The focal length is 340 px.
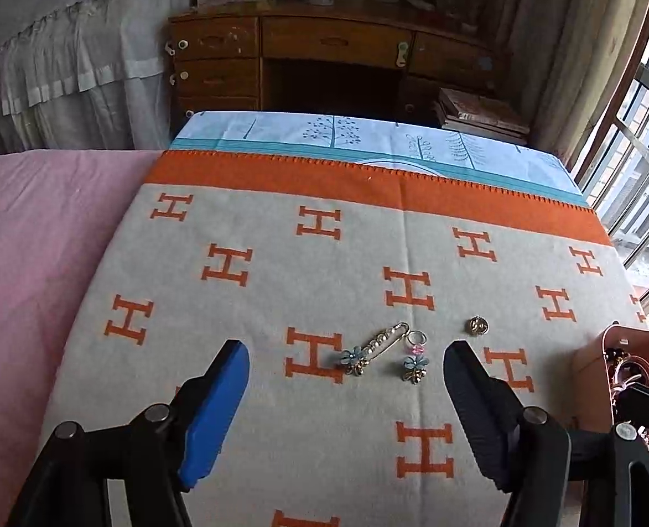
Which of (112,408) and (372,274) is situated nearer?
(112,408)

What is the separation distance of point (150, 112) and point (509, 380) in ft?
4.562

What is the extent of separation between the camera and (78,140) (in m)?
1.120

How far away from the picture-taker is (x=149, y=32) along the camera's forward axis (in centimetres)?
91.1

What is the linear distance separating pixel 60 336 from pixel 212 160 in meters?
0.348

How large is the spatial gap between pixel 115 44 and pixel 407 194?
118.2 cm

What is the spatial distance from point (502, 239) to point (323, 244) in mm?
213

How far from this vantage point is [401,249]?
0.346 metres

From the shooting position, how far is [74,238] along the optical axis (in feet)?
1.609

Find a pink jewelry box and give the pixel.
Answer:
[643,354]

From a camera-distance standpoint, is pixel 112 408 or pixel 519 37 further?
pixel 519 37

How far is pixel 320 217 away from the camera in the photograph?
0.368 metres

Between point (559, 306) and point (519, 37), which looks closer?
point (559, 306)

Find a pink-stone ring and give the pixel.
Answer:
[416,340]

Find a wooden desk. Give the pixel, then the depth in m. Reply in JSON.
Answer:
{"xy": [333, 50], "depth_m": 0.960}

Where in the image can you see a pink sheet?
[1, 271]

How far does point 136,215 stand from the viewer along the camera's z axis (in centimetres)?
35.7

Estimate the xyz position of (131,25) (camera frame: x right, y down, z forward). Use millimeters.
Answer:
(-697, -835, 839)

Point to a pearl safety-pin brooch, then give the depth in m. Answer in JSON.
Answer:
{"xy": [382, 338], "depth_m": 0.277}

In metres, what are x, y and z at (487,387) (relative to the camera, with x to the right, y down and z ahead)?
(0.046, 0.035, 0.084)

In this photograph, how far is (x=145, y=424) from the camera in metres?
0.070

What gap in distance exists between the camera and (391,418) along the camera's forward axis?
239mm
